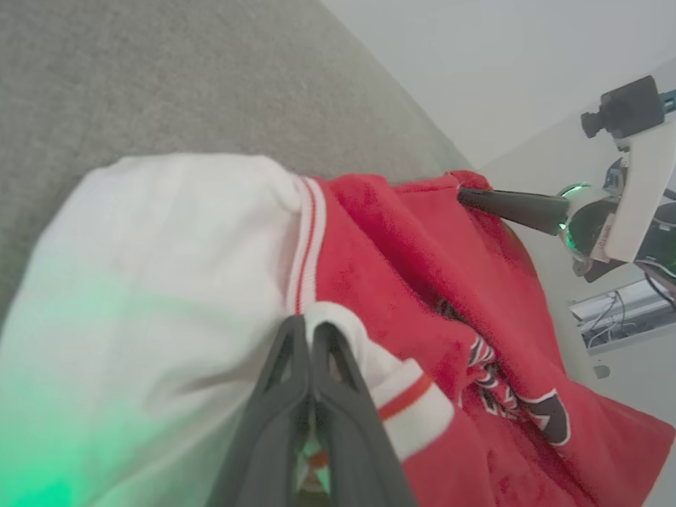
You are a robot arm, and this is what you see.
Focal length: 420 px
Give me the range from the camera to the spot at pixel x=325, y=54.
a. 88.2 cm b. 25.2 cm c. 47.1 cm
b. 25.2 cm
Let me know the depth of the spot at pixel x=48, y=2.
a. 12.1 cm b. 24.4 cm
a. 12.1 cm
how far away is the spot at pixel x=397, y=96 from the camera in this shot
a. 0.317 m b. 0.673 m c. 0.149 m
a. 0.317 m
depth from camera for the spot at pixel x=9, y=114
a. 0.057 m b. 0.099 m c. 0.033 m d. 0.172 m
b. 0.099 m
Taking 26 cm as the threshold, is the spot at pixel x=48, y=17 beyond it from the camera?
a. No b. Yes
a. No
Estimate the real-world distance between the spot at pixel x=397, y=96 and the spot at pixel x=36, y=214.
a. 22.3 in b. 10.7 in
b. 10.7 in
